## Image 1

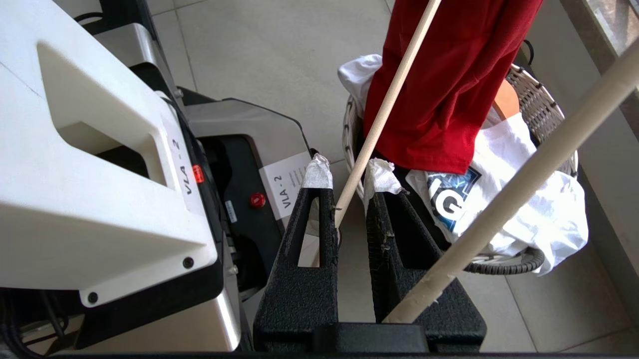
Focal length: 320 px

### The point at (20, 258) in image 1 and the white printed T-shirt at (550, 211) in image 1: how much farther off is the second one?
29.1 centimeters

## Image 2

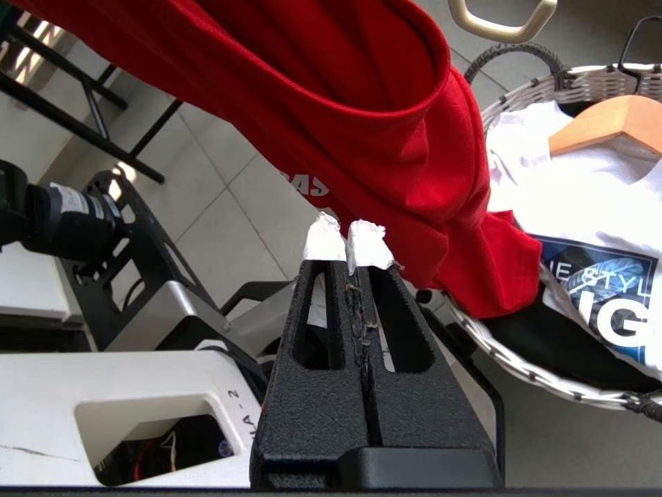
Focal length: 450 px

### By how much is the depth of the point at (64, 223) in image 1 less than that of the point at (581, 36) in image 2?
64.3 centimeters

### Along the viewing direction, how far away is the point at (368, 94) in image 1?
52.5 centimeters

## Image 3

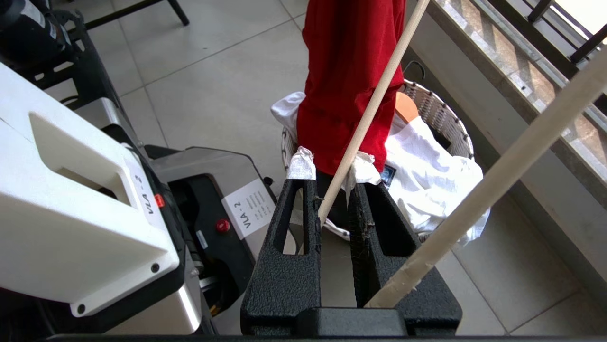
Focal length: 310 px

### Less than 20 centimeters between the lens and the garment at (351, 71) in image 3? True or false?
False

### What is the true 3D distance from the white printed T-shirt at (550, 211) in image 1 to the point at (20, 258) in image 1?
57.2 centimeters

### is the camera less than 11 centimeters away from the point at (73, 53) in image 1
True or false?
False

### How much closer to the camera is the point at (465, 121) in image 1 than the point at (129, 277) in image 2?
9.1 centimeters

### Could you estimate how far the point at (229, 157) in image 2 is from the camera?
125.8 centimeters

